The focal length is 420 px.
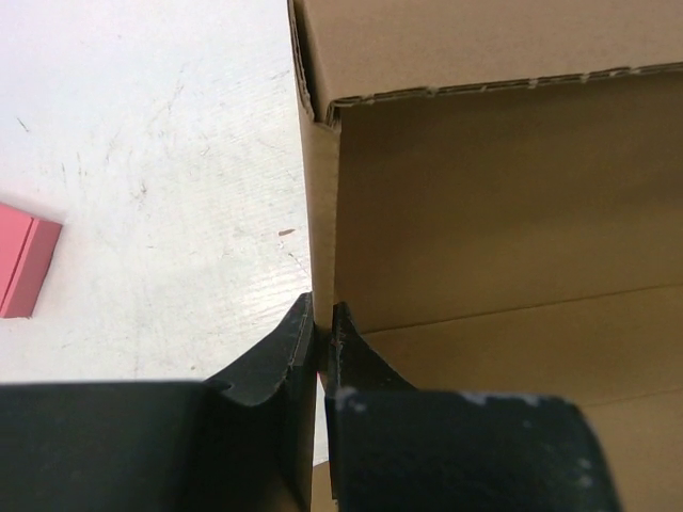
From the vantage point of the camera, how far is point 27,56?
36.3 centimetres

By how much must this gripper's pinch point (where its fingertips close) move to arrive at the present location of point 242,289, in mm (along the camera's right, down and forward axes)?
(-67, 4, 162)

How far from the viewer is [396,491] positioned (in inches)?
1.16

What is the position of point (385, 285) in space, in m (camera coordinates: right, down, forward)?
(0.023, 0.012, 0.211)

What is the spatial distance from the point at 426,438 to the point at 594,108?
170mm

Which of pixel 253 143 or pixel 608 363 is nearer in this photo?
pixel 608 363

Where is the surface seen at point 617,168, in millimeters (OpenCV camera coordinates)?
(120, -40, 180)

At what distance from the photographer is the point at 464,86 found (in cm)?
7.6

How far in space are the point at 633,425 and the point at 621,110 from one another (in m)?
0.158

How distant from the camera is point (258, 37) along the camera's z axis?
12.87 inches

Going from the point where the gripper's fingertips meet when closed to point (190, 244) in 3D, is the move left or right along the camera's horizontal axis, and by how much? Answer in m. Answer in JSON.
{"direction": "left", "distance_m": 0.109}

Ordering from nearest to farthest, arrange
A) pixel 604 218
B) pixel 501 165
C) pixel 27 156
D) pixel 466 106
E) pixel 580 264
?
pixel 466 106 → pixel 501 165 → pixel 604 218 → pixel 580 264 → pixel 27 156

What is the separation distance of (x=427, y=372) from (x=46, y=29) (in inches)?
16.68

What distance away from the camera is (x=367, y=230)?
0.184 meters

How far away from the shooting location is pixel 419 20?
90 millimetres

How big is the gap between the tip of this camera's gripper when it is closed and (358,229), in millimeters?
47

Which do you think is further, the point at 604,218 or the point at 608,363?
the point at 608,363

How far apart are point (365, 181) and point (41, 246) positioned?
0.295 metres

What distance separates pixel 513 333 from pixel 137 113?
1.069ft

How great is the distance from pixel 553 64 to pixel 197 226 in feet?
0.937

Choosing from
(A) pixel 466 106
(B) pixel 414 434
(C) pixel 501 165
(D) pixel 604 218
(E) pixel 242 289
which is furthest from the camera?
(E) pixel 242 289

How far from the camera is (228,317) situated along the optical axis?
31.2 centimetres

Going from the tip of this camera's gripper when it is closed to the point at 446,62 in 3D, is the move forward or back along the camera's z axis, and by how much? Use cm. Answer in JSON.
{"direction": "back", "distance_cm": 7.0}

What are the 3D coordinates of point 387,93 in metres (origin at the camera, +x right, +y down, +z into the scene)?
(0.009, -0.029, 0.073)

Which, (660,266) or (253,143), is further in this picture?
(253,143)

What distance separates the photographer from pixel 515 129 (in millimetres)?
161

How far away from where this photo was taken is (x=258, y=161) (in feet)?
1.044
